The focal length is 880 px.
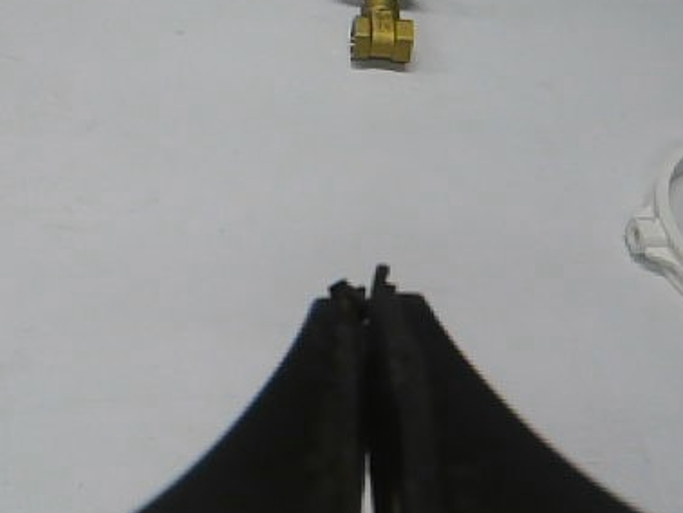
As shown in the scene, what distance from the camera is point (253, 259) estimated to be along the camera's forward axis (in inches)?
16.10

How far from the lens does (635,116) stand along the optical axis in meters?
0.50

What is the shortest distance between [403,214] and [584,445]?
13.5 cm

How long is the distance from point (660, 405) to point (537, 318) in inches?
2.44

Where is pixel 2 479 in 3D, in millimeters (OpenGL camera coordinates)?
(-122, -79, -338)

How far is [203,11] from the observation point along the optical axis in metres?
0.51

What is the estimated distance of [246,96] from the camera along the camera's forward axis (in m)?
0.47

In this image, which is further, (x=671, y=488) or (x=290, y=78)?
(x=290, y=78)

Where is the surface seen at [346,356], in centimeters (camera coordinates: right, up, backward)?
(0.1, -1.2, -10.7)

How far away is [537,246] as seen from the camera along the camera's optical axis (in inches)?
17.07

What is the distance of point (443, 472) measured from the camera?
79 millimetres

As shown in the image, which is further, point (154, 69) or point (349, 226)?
point (154, 69)

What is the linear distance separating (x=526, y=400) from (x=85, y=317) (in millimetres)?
188

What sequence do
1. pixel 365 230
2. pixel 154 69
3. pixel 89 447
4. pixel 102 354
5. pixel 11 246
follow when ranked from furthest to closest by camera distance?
pixel 154 69
pixel 365 230
pixel 11 246
pixel 102 354
pixel 89 447

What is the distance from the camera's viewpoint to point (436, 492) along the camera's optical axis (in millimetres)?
77

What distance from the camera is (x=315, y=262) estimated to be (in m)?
0.41

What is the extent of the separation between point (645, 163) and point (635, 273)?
80 millimetres

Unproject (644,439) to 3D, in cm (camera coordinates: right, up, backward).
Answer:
(12.5, -7.5, -37.8)

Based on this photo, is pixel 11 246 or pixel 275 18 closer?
pixel 11 246

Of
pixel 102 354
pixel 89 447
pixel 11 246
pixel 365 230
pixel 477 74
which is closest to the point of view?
pixel 89 447

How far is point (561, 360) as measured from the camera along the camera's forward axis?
0.40 m

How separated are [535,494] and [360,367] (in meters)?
0.04

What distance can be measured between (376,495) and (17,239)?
33.4 cm
